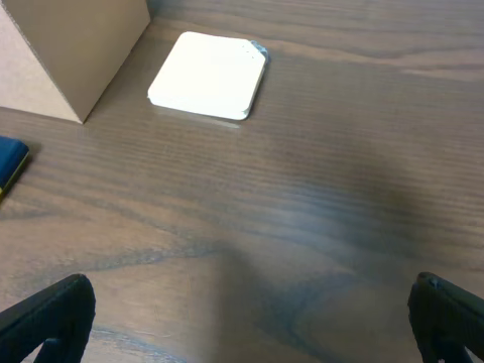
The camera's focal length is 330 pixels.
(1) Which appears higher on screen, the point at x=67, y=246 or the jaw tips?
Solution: The point at x=67, y=246.
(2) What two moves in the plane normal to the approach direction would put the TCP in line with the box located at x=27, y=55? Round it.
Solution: 13cm left and 6cm up.
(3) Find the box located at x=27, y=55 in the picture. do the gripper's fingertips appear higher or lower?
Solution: Lower.
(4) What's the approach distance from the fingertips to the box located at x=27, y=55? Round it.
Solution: About 14cm.
